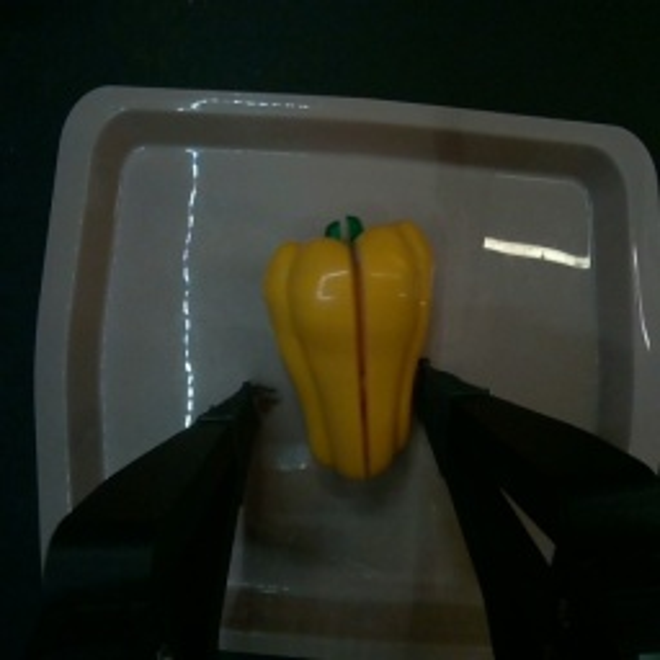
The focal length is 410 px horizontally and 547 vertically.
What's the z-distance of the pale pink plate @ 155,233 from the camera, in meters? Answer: 0.150
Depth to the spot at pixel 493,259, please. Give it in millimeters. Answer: 148
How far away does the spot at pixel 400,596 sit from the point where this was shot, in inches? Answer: 5.8
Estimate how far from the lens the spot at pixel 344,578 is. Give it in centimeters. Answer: 14.9
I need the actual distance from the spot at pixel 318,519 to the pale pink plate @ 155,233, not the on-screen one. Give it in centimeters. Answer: 10.0
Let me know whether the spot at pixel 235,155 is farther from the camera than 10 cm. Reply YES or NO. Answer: YES.
